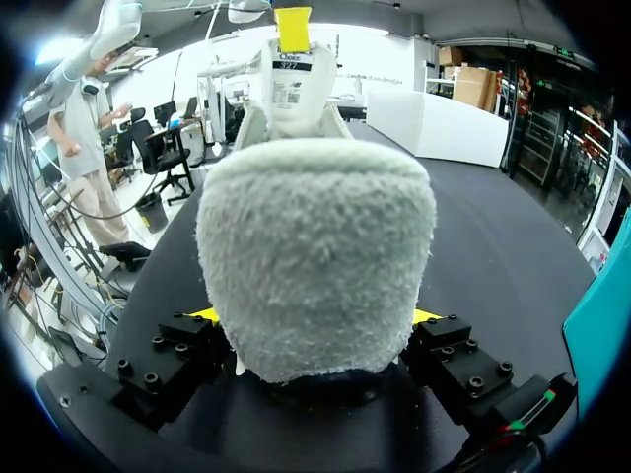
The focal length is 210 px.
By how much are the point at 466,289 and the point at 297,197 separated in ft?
0.538

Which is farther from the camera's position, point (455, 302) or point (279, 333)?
point (455, 302)

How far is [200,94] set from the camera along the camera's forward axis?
1.455 meters

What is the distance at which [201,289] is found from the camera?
14.1 centimetres

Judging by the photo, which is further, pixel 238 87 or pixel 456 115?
pixel 238 87

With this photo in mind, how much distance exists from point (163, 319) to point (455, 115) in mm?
553

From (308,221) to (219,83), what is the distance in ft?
7.297

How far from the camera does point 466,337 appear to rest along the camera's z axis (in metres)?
0.061

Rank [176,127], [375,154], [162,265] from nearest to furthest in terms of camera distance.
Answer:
[375,154], [162,265], [176,127]

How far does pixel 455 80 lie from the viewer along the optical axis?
2.217 m

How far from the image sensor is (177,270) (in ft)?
0.508

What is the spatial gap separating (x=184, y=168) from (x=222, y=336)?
2.007 metres

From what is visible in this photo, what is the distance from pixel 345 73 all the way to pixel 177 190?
3482 millimetres

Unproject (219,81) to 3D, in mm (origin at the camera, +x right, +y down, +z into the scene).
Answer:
(-924, -1430, 1422)

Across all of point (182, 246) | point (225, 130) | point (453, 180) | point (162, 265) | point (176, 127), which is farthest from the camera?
point (225, 130)

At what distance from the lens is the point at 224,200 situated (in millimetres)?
45

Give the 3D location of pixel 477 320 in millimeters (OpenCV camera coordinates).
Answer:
(119, 66, 110)

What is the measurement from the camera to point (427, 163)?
35.9 cm

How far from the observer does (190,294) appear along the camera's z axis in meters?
0.137

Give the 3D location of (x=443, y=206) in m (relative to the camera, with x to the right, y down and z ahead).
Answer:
(0.161, -0.034, 0.230)

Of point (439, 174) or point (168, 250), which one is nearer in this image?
point (168, 250)

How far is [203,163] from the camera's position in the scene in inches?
64.53

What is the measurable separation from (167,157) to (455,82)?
4.305m
